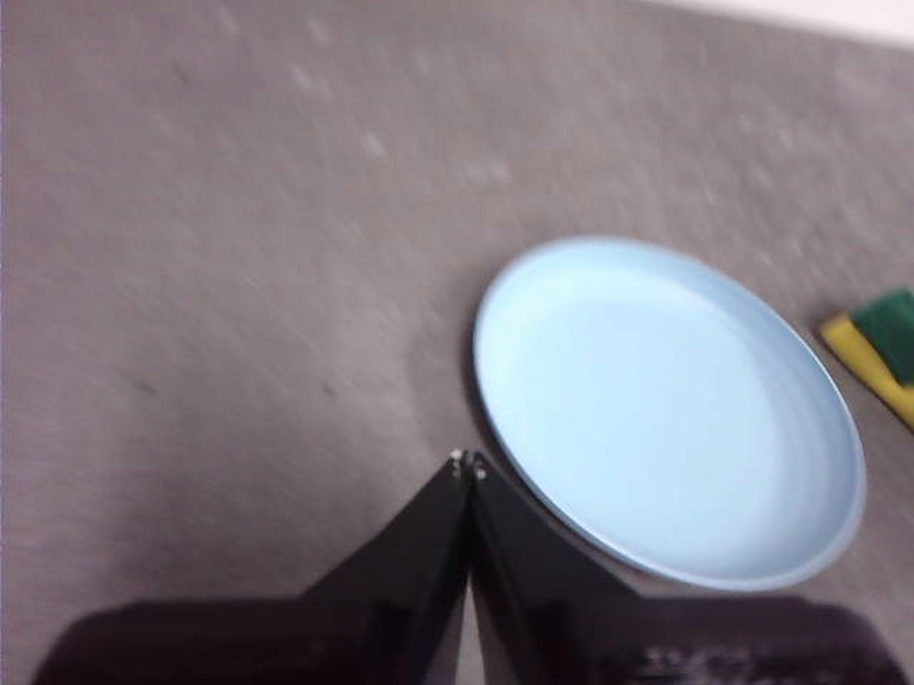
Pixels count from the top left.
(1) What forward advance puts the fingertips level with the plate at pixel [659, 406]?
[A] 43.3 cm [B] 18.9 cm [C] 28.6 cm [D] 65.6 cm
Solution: [B] 18.9 cm
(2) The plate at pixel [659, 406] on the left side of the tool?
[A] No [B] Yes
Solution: [A] No
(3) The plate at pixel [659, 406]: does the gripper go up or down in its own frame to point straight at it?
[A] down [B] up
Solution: [A] down
